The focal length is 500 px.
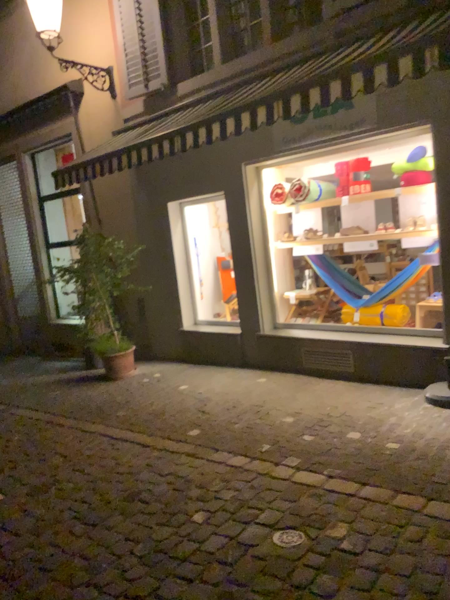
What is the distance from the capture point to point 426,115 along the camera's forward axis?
4348mm

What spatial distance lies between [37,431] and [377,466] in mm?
3285

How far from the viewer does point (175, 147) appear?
4805 mm

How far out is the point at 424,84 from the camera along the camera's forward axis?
13.9 ft

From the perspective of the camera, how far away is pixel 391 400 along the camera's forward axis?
172 inches

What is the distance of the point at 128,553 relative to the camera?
8.93ft

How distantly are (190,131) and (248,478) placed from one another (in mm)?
3025

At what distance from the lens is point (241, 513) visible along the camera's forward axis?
2.98 m

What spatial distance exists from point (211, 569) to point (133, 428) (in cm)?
229

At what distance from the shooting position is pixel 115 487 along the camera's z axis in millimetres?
3531

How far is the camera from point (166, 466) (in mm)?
3764

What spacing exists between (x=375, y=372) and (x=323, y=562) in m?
2.76

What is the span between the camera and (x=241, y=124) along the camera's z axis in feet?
13.6

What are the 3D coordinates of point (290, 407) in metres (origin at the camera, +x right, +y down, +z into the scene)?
(0.61, 1.04, 4.56)

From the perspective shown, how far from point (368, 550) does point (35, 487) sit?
96.1 inches

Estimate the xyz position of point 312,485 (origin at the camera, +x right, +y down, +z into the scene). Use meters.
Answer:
(0.56, 1.22, 3.20)

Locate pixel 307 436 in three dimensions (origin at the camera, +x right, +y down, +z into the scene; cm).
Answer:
(65, 112, 393)
